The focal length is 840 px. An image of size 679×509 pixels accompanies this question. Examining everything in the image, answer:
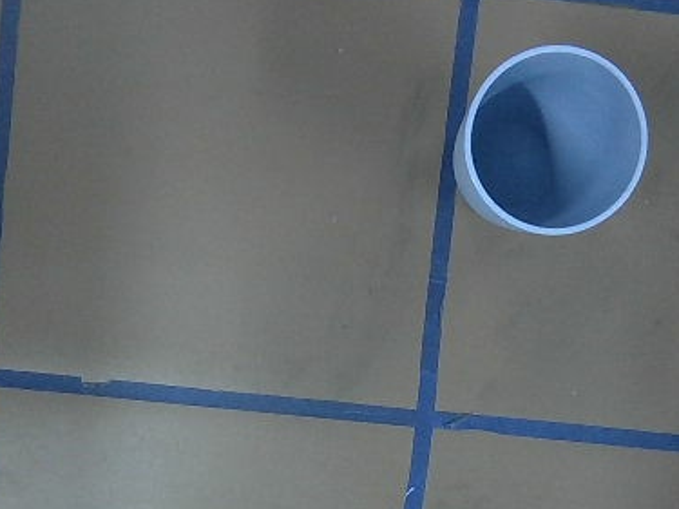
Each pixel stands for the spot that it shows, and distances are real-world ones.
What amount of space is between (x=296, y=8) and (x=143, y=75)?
3.48 inches

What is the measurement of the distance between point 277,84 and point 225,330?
0.136 m

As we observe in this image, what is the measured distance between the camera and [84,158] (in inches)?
18.12

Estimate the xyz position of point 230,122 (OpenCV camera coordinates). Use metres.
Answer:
(-0.058, -0.070, 0.460)

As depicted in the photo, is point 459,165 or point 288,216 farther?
point 288,216

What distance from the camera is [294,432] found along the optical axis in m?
0.461

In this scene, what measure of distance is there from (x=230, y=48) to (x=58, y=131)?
0.102m

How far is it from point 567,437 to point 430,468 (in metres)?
0.079

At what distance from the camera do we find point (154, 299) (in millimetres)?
460

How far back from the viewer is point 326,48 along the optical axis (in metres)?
0.461

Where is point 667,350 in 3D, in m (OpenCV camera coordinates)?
(0.182, 0.053, 0.461)

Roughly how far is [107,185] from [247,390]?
13.4 centimetres

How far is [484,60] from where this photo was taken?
1.514ft

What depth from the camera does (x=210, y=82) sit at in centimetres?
46.0

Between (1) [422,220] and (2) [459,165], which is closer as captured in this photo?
(2) [459,165]

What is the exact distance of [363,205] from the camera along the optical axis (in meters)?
0.461

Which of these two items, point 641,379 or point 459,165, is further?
point 641,379

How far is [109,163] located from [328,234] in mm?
123

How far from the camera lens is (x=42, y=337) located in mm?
461

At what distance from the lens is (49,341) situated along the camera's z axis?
0.461m

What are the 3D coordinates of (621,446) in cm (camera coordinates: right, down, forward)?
(15.8, 10.7, 46.1)
